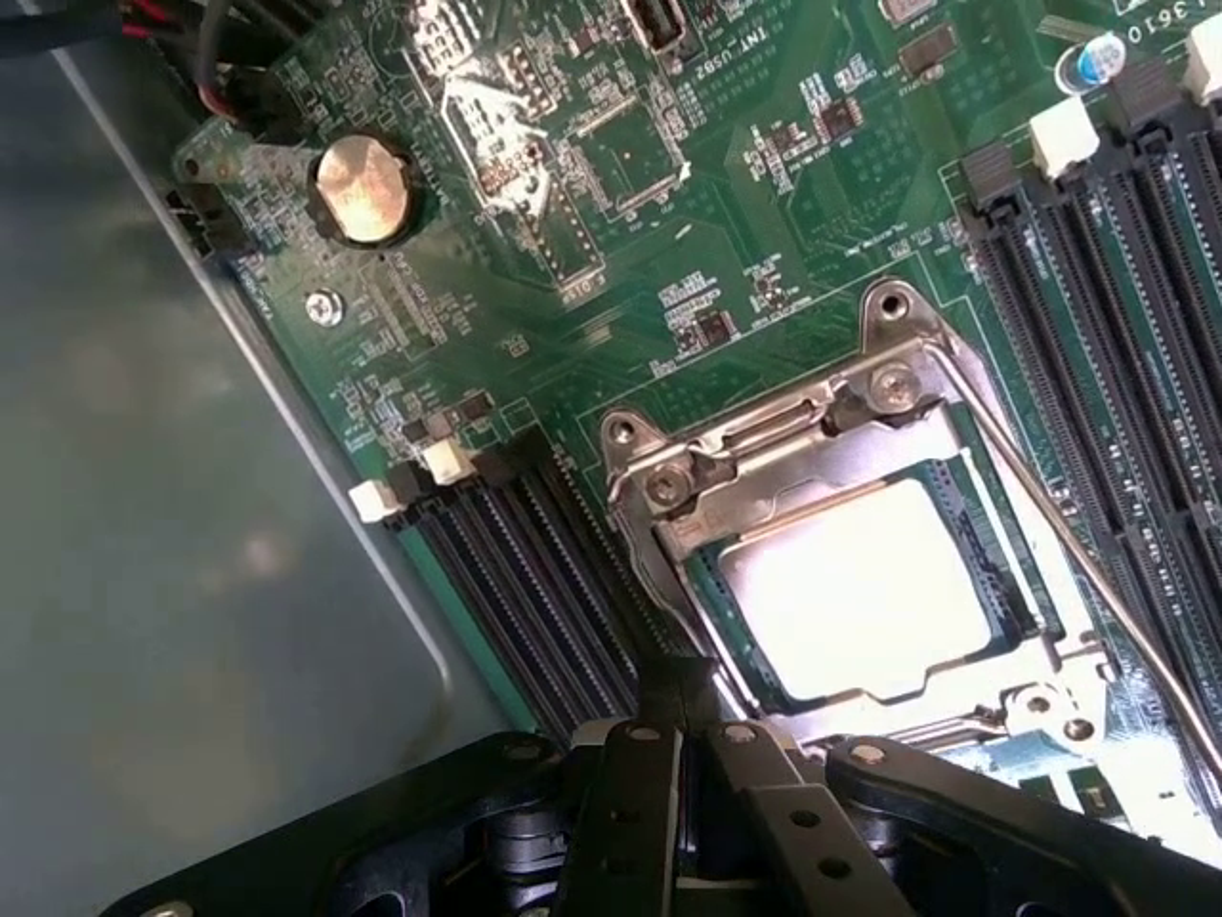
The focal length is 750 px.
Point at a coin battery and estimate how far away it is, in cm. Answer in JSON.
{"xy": [363, 190], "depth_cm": 14.4}
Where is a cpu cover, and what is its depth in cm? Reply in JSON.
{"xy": [791, 436], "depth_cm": 13.9}
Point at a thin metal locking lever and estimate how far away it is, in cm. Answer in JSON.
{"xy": [1060, 524], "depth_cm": 13.6}
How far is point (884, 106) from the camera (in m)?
0.122
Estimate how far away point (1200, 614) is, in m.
0.134
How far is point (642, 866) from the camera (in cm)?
7.5
